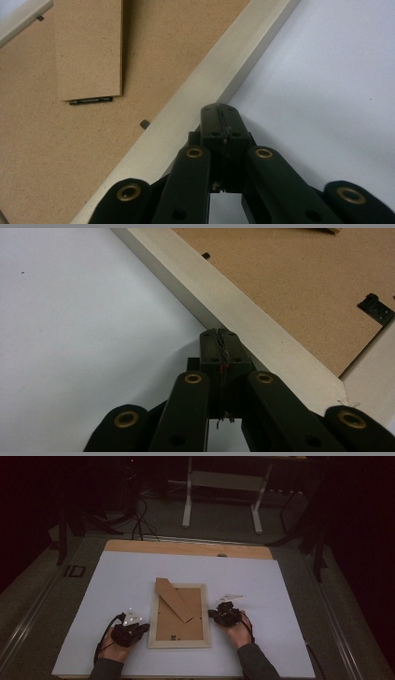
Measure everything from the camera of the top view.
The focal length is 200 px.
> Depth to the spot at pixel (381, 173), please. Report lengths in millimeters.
97mm
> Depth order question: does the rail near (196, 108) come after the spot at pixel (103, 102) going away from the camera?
No
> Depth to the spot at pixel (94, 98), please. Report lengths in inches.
5.0in
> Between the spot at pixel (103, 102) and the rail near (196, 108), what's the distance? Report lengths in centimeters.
7.0cm
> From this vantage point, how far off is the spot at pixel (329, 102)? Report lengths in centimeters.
11.6cm
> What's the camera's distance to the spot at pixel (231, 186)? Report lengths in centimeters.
8.1cm
